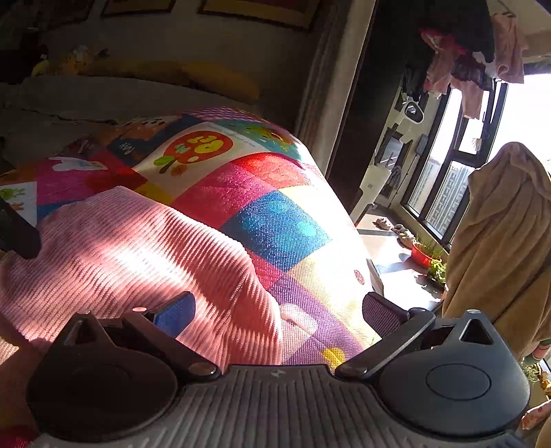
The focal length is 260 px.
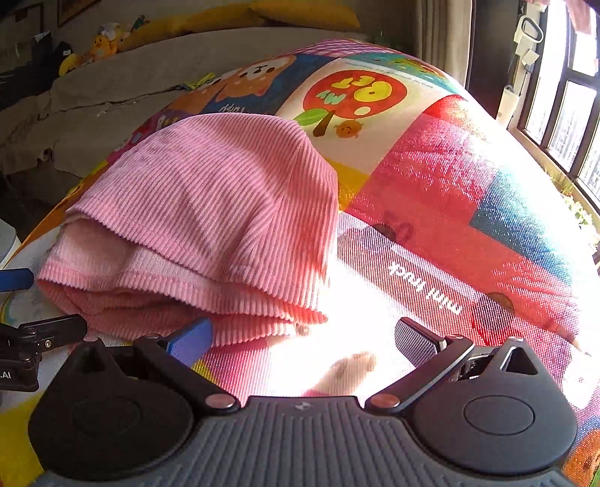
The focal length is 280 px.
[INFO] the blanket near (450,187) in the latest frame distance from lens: 20.1 cm
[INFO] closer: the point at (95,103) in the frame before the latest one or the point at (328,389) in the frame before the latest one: the point at (328,389) in the frame before the latest one
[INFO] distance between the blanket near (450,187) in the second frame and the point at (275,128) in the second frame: 14.9 cm
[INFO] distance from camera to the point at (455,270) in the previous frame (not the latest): 62.4 cm
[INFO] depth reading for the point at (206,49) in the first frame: 113.7 cm
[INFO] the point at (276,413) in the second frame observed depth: 5.3 cm
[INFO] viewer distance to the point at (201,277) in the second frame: 16.0 cm
